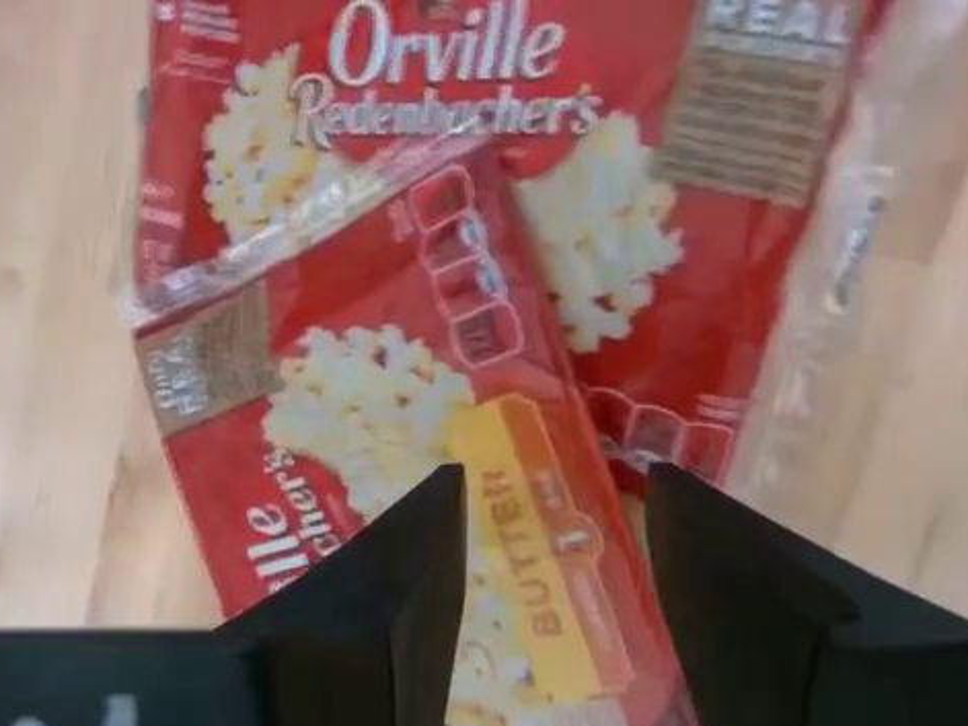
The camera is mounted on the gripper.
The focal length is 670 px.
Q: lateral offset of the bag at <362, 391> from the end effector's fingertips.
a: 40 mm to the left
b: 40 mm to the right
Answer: a
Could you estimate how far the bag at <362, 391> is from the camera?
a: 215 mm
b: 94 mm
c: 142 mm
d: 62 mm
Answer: c
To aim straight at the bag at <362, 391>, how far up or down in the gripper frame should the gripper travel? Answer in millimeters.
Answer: 2 mm up
